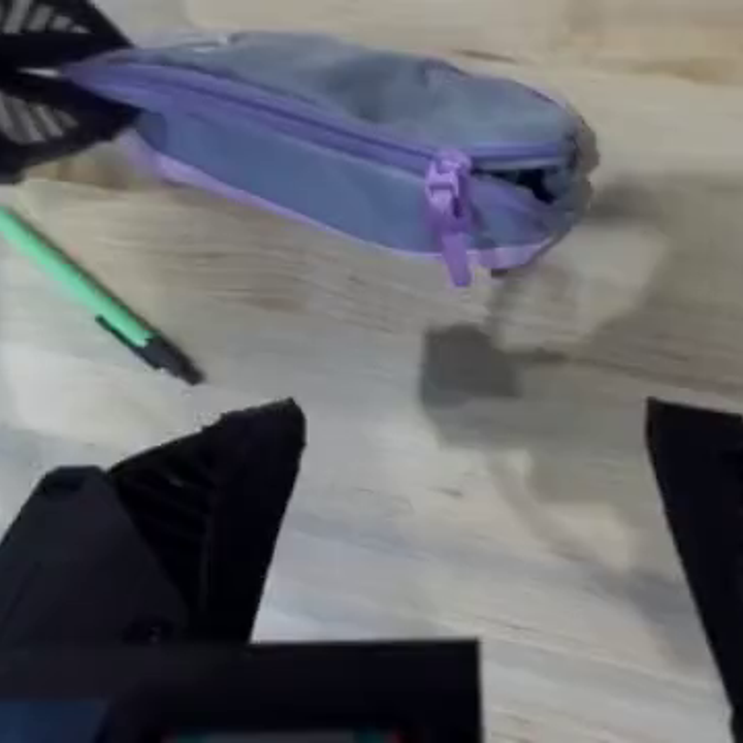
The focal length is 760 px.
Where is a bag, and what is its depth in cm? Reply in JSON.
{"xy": [401, 151], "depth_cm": 27.2}
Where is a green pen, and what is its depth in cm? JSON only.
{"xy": [149, 343], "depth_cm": 38.8}
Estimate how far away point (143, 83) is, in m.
0.291
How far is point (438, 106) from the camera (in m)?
0.288
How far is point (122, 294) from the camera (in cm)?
39.7
